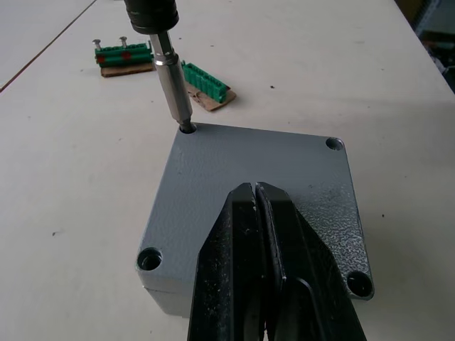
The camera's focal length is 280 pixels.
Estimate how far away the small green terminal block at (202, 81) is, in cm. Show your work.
True span ≈ 1.4 cm
Edge pixels: (198, 88), (208, 74)
Span in pixels = sqrt((208 - 198)^2 + (88 - 74)^2) = 17 px
Distance from the camera = focal length * true span / span in pixels = 280 * 1.4 / 17 = 23.1 cm
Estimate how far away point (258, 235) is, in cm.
6.9
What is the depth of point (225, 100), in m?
0.227
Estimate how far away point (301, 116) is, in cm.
22.4
